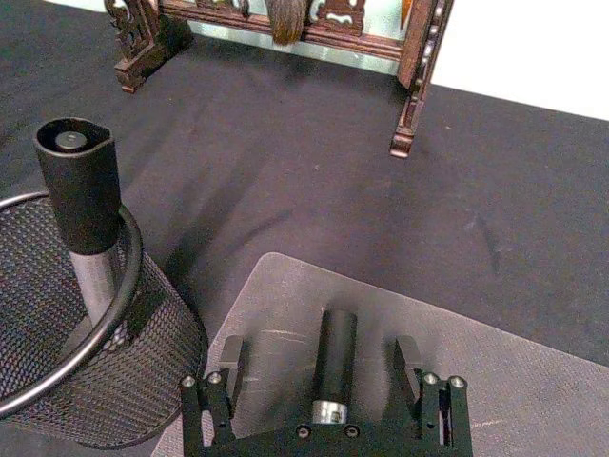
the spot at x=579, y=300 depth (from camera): 216 mm
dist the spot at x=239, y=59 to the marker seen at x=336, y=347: 303 mm
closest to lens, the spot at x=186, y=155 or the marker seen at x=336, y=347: The marker seen at x=336, y=347
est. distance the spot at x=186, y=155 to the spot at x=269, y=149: 67 mm
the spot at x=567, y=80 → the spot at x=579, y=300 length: 182 mm
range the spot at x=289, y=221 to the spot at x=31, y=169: 213 mm
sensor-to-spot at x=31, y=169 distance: 294 mm
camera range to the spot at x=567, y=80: 291 mm
